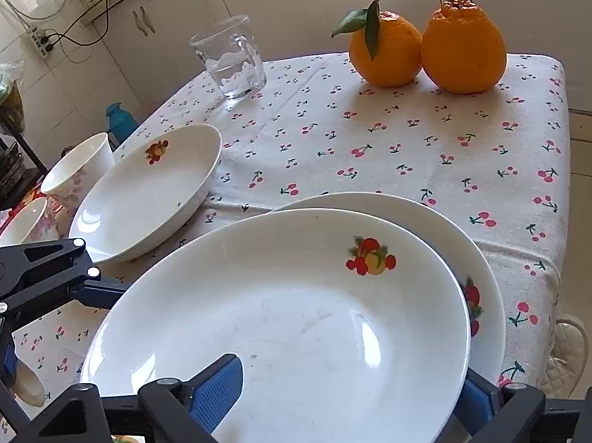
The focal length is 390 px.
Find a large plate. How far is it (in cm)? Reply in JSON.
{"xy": [354, 354], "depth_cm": 16.0}
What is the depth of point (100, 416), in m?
0.071
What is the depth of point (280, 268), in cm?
18.5
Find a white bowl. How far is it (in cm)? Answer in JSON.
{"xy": [158, 186], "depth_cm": 38.1}
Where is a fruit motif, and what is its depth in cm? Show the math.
Location: (371, 257)
Endpoints: (350, 255), (395, 258)
Size in pixels = sqrt((395 - 350)^2 + (258 - 255)^2) = 45 px
Real size ≈ 2.0 cm
Distance = focal length * real size / size in pixels = 390 * 2.0 / 45 = 17.3 cm
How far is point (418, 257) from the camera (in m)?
0.157
